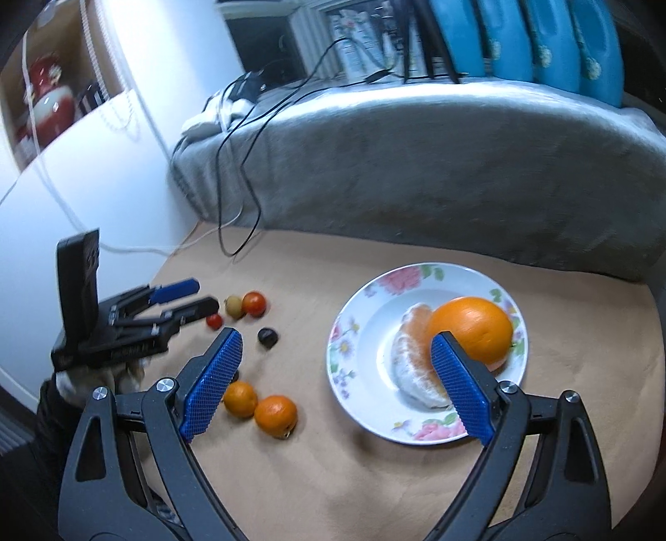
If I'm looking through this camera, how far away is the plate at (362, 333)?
I'd say 9.6 inches.
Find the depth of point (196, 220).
Roughly 21.5 inches from the viewpoint.
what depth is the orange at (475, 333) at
Looks like 6.3 inches.
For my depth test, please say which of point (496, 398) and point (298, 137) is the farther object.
Probably point (298, 137).
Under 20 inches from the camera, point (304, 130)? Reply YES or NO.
YES.
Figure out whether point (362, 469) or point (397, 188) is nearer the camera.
That's point (362, 469).
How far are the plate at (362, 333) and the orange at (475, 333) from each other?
The distance is about 4.4 inches.
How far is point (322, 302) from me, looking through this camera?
Approximately 12.0 inches.
